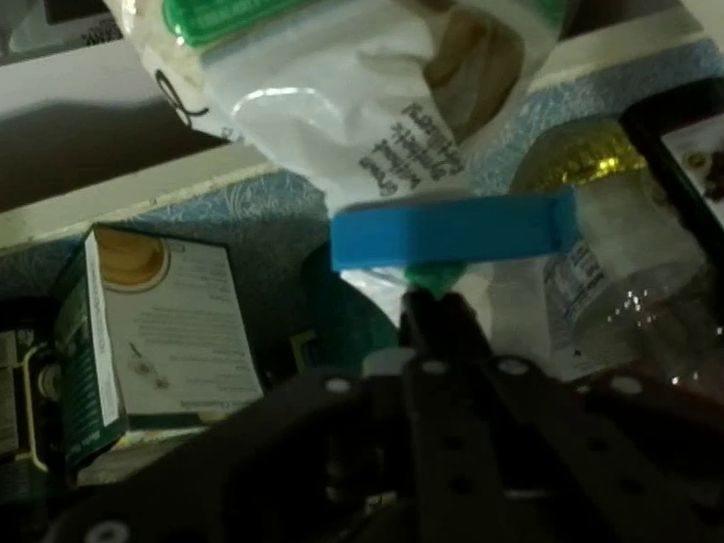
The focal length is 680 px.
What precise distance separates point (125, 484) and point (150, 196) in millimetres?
264

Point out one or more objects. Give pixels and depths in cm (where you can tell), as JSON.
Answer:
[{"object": "blue clip", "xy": [451, 232], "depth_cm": 15.3}, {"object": "white packet", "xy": [348, 98]}]

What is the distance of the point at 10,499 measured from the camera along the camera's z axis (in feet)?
1.013

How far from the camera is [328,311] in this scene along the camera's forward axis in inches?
16.73

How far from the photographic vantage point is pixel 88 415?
29.7 centimetres

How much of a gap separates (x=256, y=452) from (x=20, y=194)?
1.327 ft

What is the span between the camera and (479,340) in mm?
144

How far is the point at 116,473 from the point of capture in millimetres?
317

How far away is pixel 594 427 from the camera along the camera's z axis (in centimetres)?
10.5

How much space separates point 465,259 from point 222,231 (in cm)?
24.4

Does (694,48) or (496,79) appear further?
(694,48)

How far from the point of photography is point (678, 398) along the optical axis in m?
0.122

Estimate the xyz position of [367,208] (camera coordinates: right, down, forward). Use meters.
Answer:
(0.001, -0.015, 0.159)

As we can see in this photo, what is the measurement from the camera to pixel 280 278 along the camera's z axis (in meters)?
0.431

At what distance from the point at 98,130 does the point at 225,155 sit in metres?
0.123

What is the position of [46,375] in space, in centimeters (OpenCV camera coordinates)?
(-16.3, 5.4, 34.2)

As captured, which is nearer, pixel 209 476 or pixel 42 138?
pixel 209 476

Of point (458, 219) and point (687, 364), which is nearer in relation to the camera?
point (458, 219)
